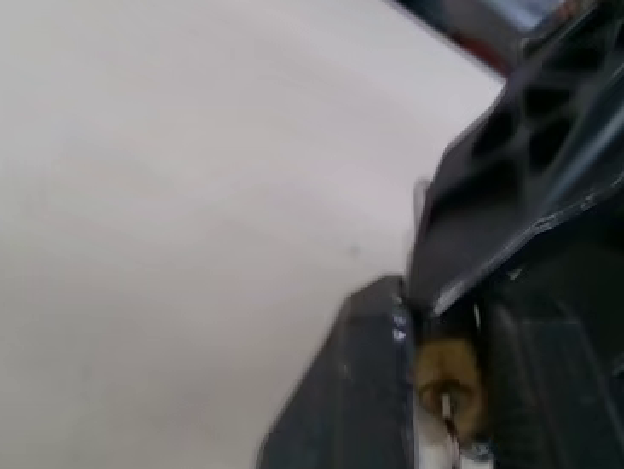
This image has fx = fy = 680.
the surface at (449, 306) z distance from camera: 8.4 cm.
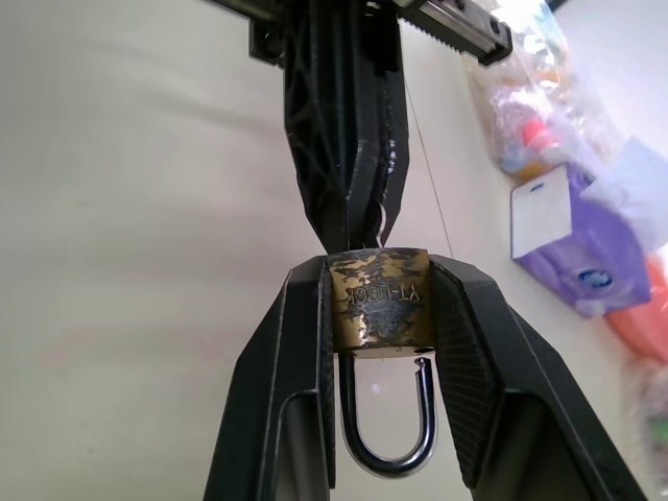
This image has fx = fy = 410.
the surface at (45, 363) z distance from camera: 14.1 cm.
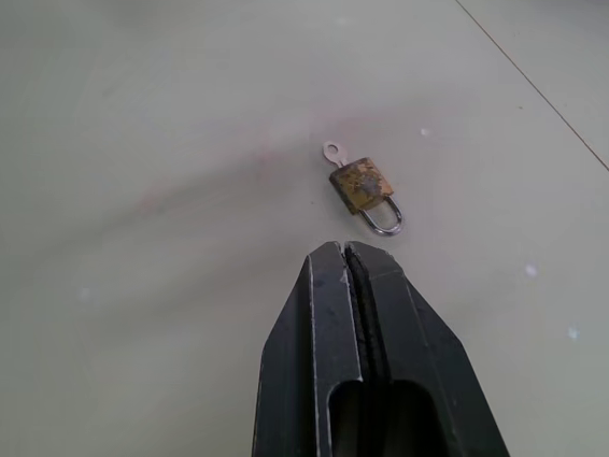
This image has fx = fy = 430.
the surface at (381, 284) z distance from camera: 7.3 cm.
